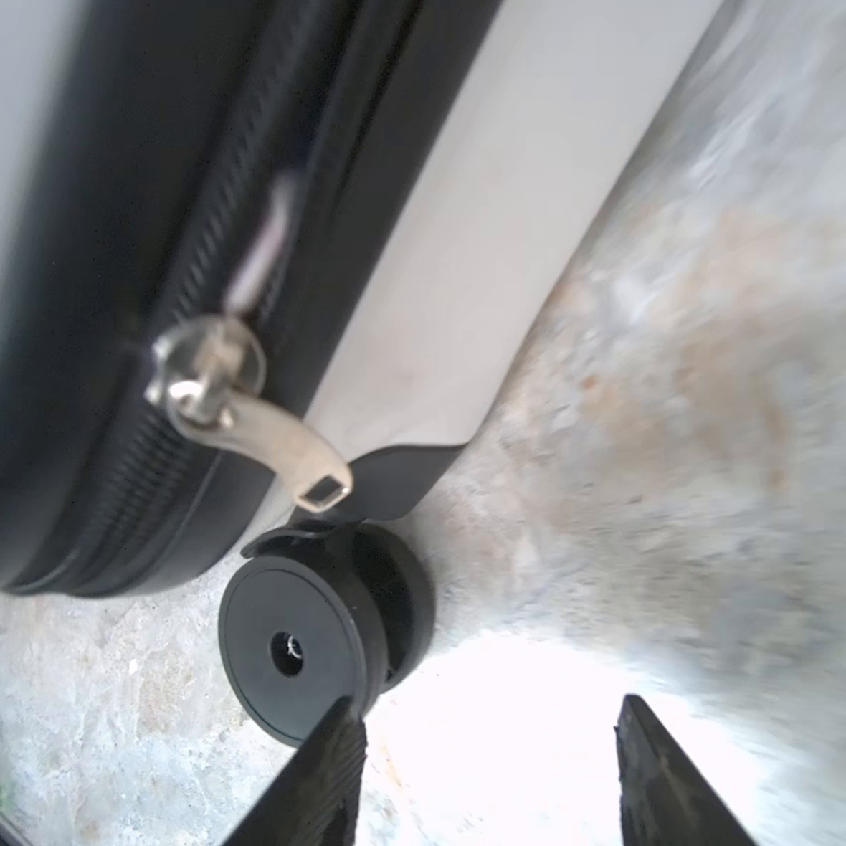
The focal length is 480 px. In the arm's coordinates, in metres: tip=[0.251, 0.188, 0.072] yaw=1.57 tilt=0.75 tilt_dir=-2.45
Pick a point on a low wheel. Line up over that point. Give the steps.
Low wheel: pixel (300, 649)
Going straight down, the gripper lands at: (575, 641)
Offset right in the image ≈ -0.074 m
Offset up in the image ≈ -0.003 m
Image right, in the arm's axes = (cos(yaw), sin(yaw)) = (cos(1.57), sin(1.57)) = (0.001, 1.000)
Image up, in the arm's axes = (-sin(yaw), cos(yaw)) = (-1.000, 0.001)
Move = offset right · image right + offset up · image up = -0.074 · (0.001, 1.000) + (-0.003) · (-1.000, 0.001) = (0.003, -0.074) m
Target = tip + move = (0.251, 0.188) + (0.003, -0.074) = (0.254, 0.114) m
Length of the move = √(0.003² + (-0.074)²) = 0.074 m
Lined up before the move (within 0.02 m)? 0.074 ≥ 0.02, so no
